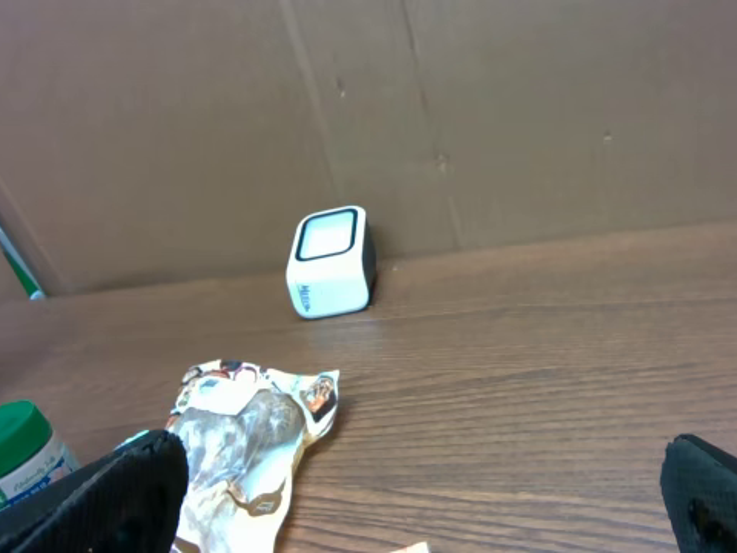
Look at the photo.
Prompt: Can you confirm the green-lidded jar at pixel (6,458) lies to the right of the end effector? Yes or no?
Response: no

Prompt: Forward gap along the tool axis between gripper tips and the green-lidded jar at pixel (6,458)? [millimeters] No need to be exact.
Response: 174 millimeters along the approach axis.

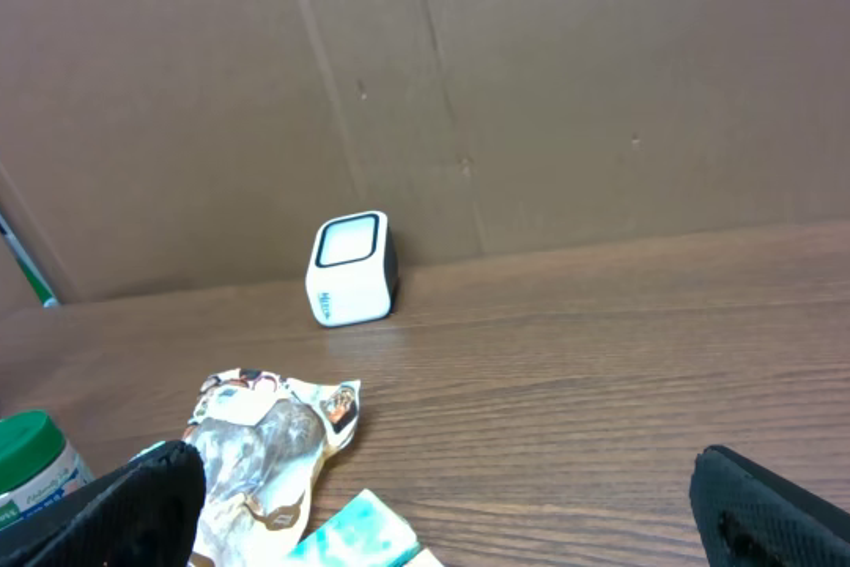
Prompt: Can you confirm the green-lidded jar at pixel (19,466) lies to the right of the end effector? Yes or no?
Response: no

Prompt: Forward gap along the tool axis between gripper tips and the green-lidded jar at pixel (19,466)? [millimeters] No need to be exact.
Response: 175 millimeters along the approach axis.

